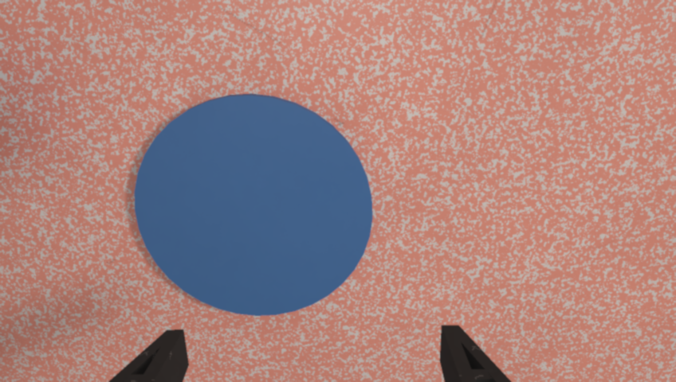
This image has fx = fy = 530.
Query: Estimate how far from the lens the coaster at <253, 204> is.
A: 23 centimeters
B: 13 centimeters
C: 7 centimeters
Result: A: 23 centimeters
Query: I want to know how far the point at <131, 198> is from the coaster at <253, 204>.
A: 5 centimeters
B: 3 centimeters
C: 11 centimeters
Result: A: 5 centimeters
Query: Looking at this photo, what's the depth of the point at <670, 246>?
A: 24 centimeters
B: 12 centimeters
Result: A: 24 centimeters
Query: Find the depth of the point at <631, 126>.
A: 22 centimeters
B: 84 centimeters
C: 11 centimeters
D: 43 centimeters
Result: A: 22 centimeters
